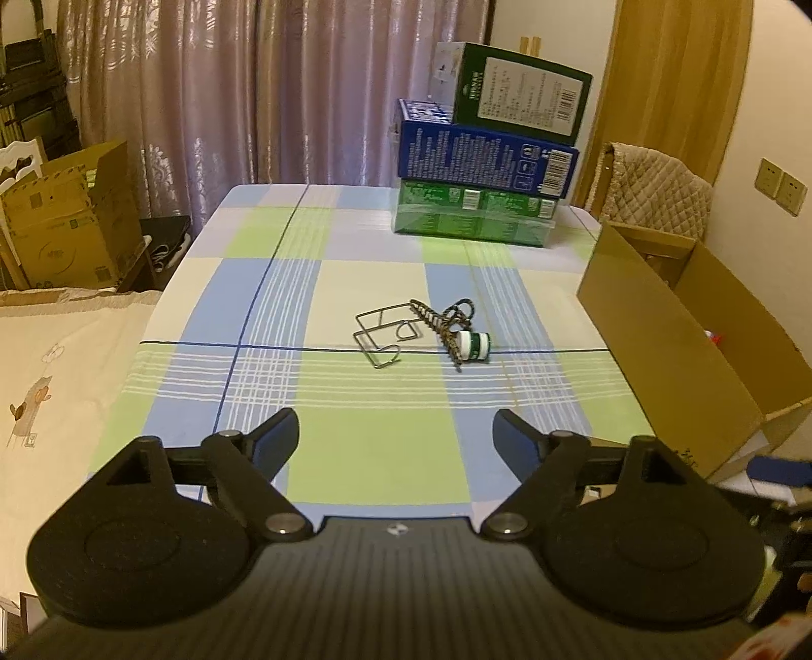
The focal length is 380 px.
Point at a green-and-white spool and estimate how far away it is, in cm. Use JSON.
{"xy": [475, 344], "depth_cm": 39.5}
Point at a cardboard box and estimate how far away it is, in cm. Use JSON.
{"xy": [495, 88], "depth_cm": 44.3}
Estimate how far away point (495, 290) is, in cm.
51.1
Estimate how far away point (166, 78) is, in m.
1.078
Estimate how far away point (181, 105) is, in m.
1.177
